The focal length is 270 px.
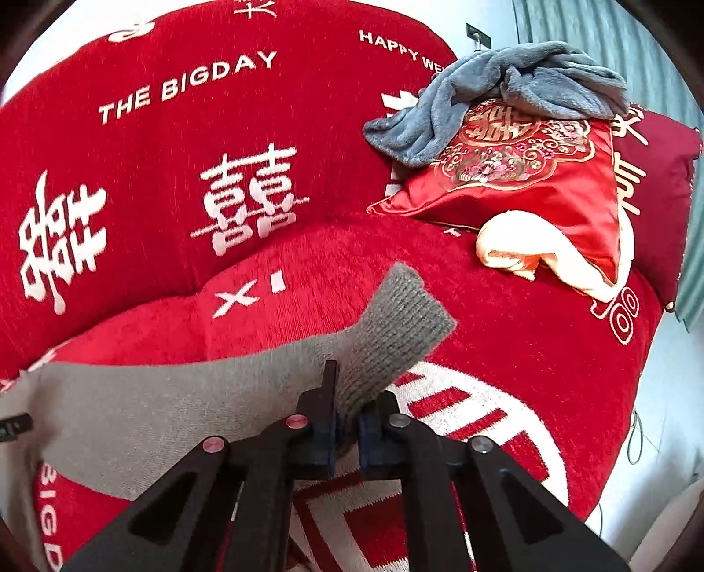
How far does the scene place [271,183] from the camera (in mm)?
369

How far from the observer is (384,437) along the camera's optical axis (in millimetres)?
76

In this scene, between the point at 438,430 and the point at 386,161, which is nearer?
the point at 438,430

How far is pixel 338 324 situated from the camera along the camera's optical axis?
9.45 inches

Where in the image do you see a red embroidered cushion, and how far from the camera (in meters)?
(528, 176), 0.251 meters

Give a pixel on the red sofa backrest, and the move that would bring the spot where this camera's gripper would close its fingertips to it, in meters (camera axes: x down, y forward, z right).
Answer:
(154, 145), offset (-0.260, 0.142, -0.277)

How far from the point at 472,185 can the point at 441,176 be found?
0.065m

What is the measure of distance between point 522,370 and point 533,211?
0.198m

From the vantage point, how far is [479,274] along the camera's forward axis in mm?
247

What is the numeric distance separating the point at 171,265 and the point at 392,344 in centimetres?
38.2

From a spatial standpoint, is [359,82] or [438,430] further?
[359,82]

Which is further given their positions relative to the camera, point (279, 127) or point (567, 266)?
point (279, 127)

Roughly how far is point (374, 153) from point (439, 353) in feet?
1.281

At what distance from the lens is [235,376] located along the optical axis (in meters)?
0.189

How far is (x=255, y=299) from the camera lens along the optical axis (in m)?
0.307

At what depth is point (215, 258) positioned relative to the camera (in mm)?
383

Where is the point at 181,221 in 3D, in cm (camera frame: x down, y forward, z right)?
(-11.5, 32.8, -23.8)

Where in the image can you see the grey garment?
(145, 409)

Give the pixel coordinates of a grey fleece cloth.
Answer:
(506, 88)

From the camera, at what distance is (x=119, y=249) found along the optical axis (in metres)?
0.277

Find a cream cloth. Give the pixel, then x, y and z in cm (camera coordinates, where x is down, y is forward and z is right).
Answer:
[528,251], at (-4.8, 21.8, 17.9)

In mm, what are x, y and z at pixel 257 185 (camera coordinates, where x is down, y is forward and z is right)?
(-170, 361, -130)
